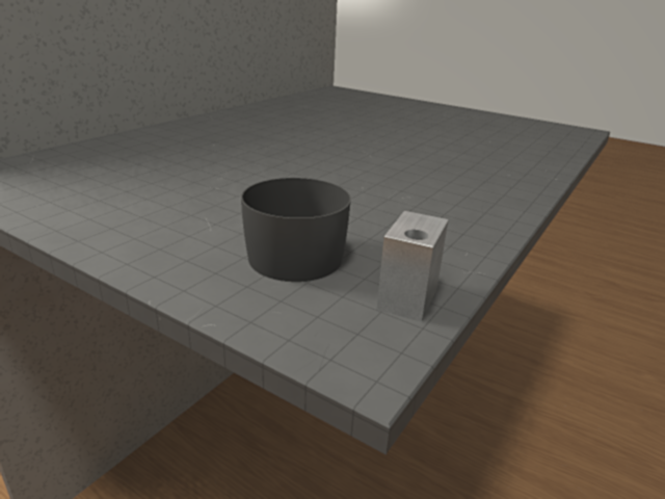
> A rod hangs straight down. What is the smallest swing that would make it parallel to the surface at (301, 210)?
About 4°
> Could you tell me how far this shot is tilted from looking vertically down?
About 62°
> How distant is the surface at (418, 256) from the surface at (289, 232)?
About 5.0 inches
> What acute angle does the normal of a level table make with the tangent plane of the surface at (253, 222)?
About 2°
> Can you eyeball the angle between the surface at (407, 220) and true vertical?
About 90°
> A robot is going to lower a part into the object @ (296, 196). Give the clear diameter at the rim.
About 4.4 inches
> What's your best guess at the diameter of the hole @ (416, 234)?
About 0.9 inches
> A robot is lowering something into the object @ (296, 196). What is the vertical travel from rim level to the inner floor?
About 2.8 inches
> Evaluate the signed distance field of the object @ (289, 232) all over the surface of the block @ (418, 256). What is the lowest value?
About 2.2 inches
